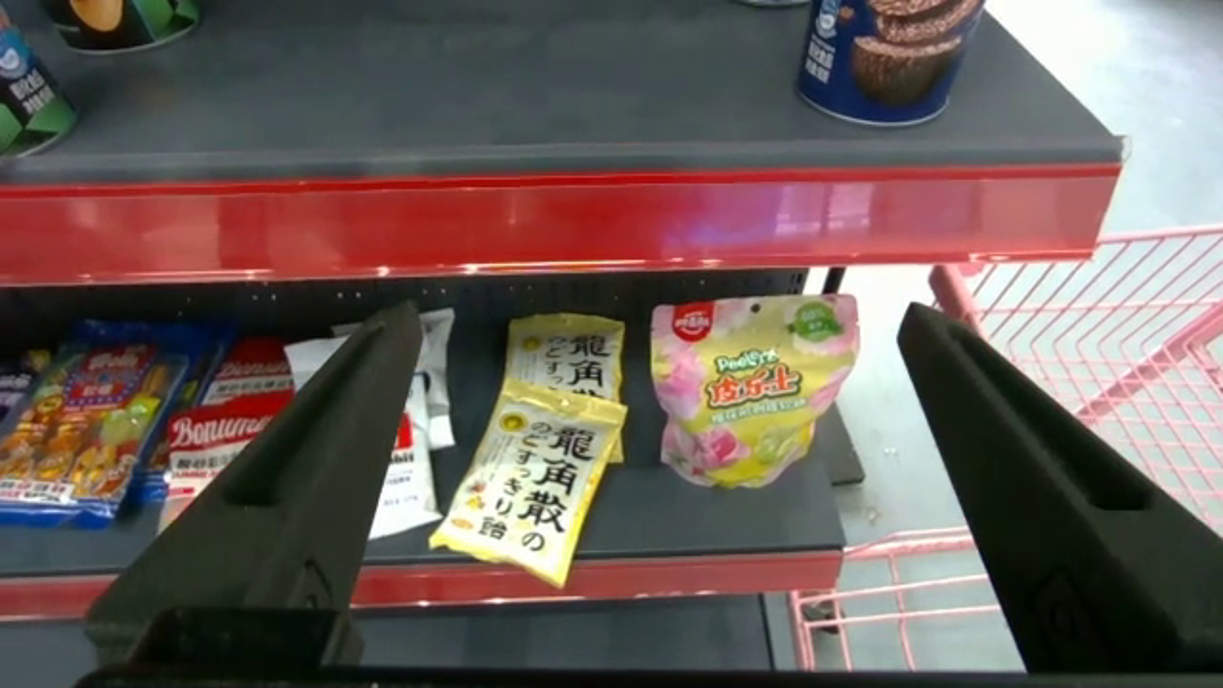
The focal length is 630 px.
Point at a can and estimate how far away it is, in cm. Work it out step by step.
Position in the image: (885, 50)
Opposite edges: (803, 63), (962, 63)
Span in pixels = 962 − 803 = 159 px
Actual span ≈ 6.1 cm
Depth = focal length × actual span / span in pixels = 630 × 6.1 / 159 = 24.2 cm
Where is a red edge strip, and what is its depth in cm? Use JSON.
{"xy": [455, 583], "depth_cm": 56.6}
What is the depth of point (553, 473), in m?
0.595
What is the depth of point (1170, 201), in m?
1.685
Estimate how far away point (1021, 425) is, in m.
0.093
